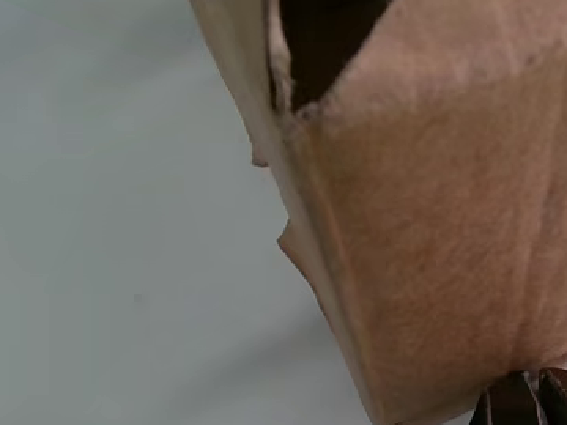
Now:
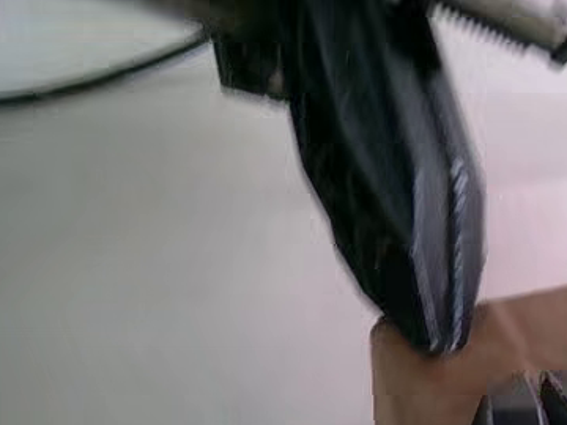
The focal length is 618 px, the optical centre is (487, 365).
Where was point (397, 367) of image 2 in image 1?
moved
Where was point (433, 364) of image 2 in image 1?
moved
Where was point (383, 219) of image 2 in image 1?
moved
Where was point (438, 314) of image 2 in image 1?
moved
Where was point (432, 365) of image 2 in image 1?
moved
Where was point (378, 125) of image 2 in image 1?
out of view
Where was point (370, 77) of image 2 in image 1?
out of view
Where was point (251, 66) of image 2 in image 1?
out of view
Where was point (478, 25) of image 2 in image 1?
out of view
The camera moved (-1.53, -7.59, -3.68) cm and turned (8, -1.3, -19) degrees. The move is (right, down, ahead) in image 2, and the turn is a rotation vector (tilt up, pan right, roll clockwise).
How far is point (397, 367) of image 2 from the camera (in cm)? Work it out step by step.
Same point in image 1: it moved, so can't triangulate
Depth by eye: about 11.0 cm
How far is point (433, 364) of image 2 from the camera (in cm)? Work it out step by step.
Same point in image 1: it moved, so can't triangulate
Depth by eye: about 11.1 cm
